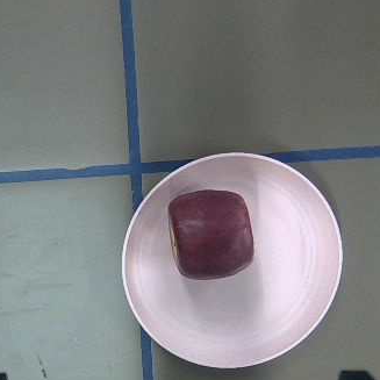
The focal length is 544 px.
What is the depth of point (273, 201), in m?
0.492
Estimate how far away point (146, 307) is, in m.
0.505
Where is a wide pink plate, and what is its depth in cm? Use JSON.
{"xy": [296, 289], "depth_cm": 50.8}
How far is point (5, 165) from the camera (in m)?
0.488
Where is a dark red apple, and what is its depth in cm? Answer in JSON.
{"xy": [213, 233], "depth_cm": 42.3}
